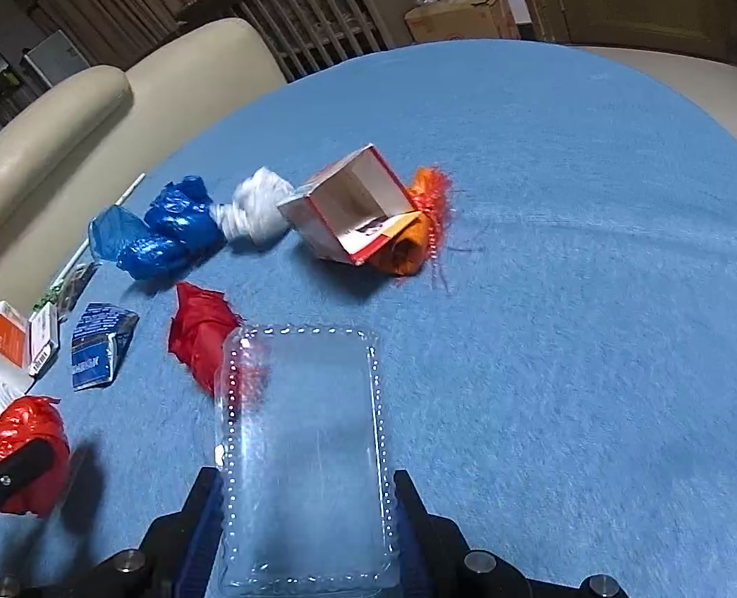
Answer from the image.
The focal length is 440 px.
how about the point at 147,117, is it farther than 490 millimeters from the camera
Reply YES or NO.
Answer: YES
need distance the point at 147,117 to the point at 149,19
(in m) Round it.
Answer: 3.15 meters
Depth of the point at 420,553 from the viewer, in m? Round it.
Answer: 0.08 meters
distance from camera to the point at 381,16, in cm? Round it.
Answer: 171 centimeters
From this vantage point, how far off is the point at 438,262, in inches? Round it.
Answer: 10 inches
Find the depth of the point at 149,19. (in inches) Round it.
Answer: 107 inches
